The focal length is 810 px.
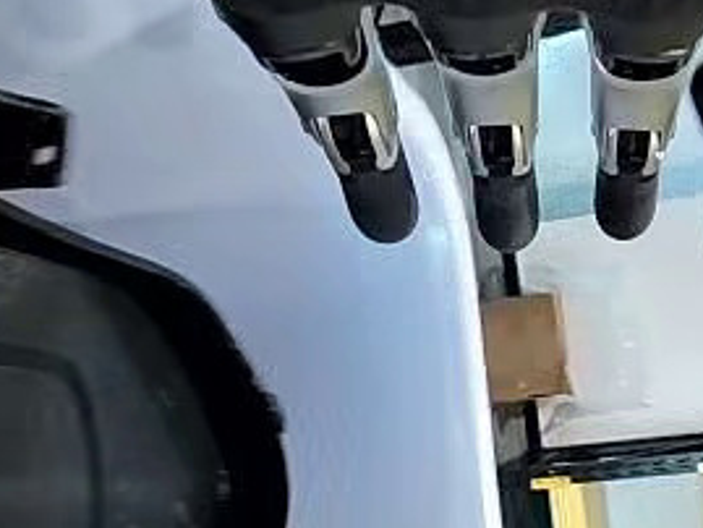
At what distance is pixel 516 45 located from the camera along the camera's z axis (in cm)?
14.1

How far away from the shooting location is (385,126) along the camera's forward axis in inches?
6.33

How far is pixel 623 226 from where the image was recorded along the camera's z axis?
188 mm

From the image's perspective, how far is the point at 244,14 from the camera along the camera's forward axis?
112mm

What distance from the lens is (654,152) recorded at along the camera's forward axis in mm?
165

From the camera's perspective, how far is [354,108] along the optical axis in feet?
0.497
